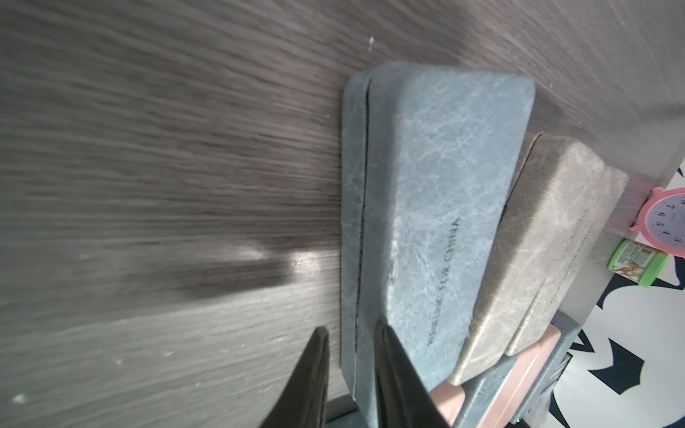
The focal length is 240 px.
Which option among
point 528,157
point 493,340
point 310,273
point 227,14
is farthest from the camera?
point 493,340

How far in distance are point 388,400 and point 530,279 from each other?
5.33 inches

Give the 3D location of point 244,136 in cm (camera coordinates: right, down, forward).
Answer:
(-3.2, -2.1, 7.5)

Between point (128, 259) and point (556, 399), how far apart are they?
38.17 inches

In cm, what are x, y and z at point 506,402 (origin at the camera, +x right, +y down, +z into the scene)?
(18.5, 21.1, 27.6)

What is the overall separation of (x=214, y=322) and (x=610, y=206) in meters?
0.271

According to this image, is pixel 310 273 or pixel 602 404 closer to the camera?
pixel 310 273

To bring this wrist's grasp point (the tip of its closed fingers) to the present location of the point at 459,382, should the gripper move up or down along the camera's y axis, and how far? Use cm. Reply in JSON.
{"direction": "down", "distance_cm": 5.4}

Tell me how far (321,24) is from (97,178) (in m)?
0.074

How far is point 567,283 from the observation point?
0.645 feet

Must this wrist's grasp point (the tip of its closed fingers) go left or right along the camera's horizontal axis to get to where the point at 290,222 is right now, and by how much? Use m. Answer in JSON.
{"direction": "left", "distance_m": 0.022}

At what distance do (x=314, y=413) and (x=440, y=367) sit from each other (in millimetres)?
92

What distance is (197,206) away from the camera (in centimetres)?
7.6

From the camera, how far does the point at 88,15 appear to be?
0.052 metres

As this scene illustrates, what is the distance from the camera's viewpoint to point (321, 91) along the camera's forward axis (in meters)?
0.082

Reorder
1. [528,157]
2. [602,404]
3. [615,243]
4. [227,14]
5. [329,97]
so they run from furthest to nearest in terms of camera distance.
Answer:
[602,404] → [615,243] → [528,157] → [329,97] → [227,14]

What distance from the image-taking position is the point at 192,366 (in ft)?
0.311

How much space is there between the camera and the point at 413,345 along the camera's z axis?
0.107 m

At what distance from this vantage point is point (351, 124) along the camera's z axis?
8.1 cm

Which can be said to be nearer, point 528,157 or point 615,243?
point 528,157

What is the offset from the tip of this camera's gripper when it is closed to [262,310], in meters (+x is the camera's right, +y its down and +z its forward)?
(-0.036, -0.010, 0.007)

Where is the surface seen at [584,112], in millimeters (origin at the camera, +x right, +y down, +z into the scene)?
(182, -68, 183)

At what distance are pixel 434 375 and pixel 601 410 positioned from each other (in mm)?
807

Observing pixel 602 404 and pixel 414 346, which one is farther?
pixel 602 404

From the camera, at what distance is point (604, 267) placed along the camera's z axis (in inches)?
17.30

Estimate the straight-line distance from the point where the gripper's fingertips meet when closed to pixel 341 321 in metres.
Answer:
0.029

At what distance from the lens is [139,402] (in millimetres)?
90
